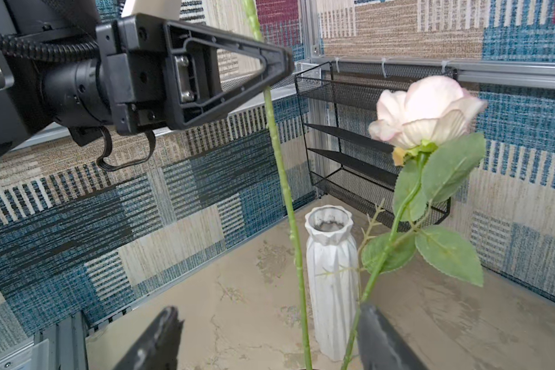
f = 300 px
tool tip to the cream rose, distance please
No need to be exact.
0.21 m
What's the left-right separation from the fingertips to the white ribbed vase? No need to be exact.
0.09 m to the right
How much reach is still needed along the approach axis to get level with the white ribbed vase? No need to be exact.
0.25 m
